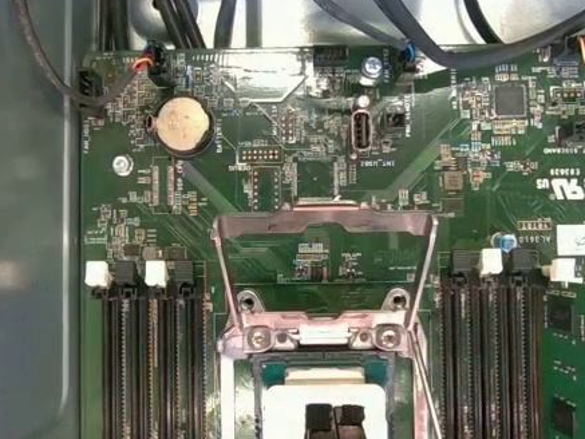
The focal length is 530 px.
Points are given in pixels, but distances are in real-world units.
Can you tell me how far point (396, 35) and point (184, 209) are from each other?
0.11 metres

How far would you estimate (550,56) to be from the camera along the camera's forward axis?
19.7 cm

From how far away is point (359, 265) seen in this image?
0.20m

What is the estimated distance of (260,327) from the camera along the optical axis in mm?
191

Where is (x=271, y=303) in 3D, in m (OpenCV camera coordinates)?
(-0.008, 0.031, 0.196)

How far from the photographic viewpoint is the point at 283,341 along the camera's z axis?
0.630ft

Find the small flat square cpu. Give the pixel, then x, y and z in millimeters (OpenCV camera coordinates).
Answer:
(289, 398), at (-1, 63, 188)

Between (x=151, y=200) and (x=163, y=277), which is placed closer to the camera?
(x=163, y=277)

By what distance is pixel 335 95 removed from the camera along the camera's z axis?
20.0cm

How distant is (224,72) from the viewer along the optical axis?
0.20 meters

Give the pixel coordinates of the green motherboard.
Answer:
(280, 161)

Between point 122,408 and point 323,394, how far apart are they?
0.07 metres

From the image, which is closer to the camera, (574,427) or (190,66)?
(574,427)

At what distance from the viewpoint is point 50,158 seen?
184mm

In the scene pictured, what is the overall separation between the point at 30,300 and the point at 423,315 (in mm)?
134

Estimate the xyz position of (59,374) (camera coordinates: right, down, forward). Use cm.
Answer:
(-8.2, 5.4, 18.8)

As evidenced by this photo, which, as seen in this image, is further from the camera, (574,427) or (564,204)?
(564,204)

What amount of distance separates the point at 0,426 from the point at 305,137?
0.442 ft

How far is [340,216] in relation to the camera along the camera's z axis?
19.2cm
